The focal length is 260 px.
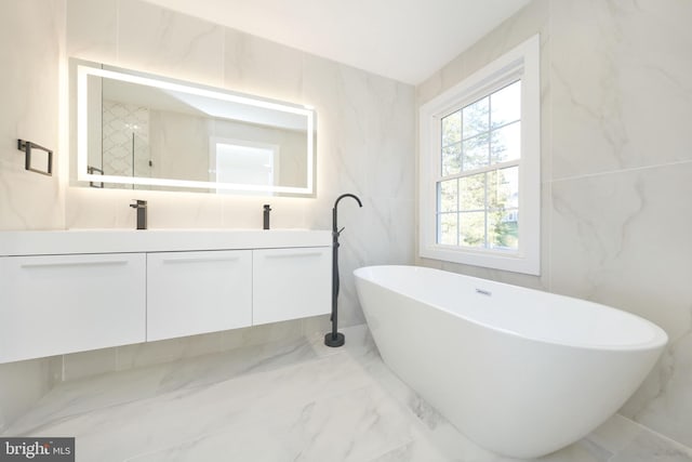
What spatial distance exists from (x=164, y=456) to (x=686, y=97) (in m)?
2.54

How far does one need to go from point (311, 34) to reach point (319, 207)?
128 cm

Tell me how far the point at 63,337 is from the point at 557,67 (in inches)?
113

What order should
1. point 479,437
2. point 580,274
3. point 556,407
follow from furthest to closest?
point 580,274 → point 479,437 → point 556,407

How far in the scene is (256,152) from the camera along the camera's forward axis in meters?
1.98

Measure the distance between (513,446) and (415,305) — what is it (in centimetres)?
60

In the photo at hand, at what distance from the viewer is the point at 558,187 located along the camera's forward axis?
59.1 inches

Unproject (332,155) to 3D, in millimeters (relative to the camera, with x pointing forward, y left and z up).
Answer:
(2229, 116, 647)

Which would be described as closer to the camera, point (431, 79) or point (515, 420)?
point (515, 420)

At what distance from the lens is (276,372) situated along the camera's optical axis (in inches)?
64.0

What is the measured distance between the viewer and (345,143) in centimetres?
228

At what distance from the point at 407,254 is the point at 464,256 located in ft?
2.02

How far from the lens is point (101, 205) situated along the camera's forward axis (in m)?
1.59

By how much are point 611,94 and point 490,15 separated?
94 centimetres

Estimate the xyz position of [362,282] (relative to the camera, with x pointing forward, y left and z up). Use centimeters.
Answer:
(166, -11, -33)

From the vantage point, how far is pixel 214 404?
1332 mm

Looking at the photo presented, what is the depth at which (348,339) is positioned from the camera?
6.86 feet

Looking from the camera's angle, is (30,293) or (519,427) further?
(30,293)

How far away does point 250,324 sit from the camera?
1.53 m

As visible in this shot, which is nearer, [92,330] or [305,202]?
[92,330]

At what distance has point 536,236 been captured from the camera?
1.59 metres

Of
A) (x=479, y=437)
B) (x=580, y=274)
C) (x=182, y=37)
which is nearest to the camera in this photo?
(x=479, y=437)

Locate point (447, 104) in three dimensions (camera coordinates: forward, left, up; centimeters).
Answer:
(228, -89, 111)
